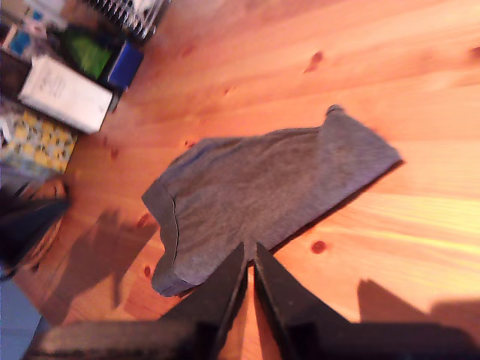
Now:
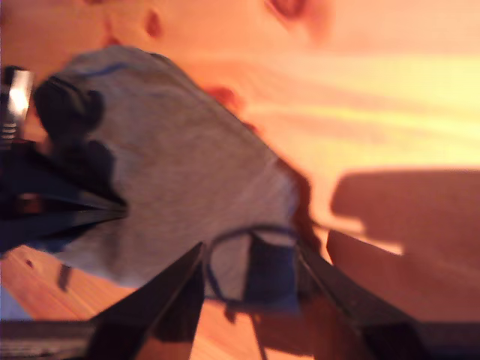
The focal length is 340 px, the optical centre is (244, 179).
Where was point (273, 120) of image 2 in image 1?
[338, 240]
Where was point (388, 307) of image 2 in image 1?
on the gripper
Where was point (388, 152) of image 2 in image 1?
[429, 268]
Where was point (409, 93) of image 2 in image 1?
[439, 226]
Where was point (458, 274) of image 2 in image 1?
out of view
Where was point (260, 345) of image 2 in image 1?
out of view
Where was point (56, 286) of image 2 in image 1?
out of view
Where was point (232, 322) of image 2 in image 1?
out of view
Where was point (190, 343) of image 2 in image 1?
on the gripper
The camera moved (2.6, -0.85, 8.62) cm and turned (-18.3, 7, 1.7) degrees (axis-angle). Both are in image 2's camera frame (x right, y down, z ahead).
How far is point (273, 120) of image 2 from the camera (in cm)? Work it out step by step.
Match in image 1: (338, 240)
Lens distortion: small
Without the rotation = (338, 240) rotated by (18.3, -7, -1.7) degrees = (294, 128)
Disparity in x = 294 - 273 = 21 px
Pixels from centre = 294 - 244 = 50 px
Depth = (focal length * move right - pixels from centre * move ahead) / disparity = (340 * 2.6 - 50 * 8.62) / 21 = (884 - 431) / 21 = 453 / 21 = 21.6 cm
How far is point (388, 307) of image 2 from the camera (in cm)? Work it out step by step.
Match in image 1: it moves with the camera, so can't triangulate
Estimated depth ~ 8.4 cm
